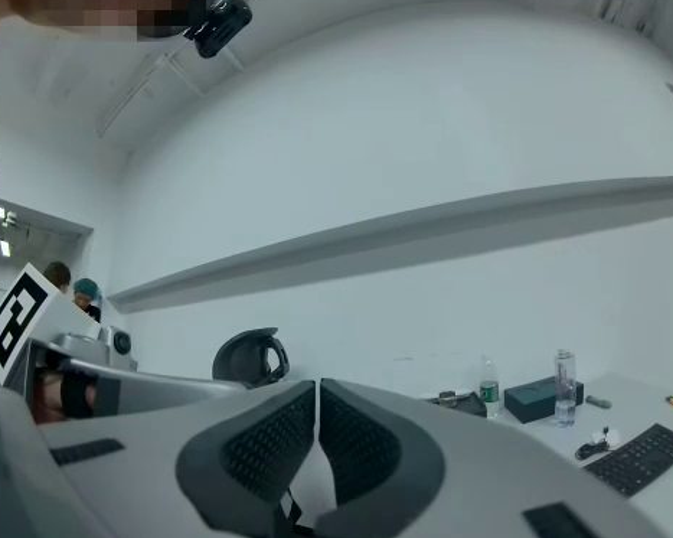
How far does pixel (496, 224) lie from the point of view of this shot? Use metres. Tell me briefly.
In this image, the depth of pixel (496, 224) is roughly 0.734 m.
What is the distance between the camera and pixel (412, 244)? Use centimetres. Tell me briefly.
Pixel (412, 244) is at a depth of 81.7 cm.
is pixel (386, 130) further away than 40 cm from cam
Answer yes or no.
Yes.
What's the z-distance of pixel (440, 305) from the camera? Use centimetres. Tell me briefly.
Looking through the camera, pixel (440, 305) is about 75.0 cm away.
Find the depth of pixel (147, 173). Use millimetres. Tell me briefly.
Looking through the camera, pixel (147, 173) is about 1401 mm away.
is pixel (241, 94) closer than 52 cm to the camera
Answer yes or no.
No.
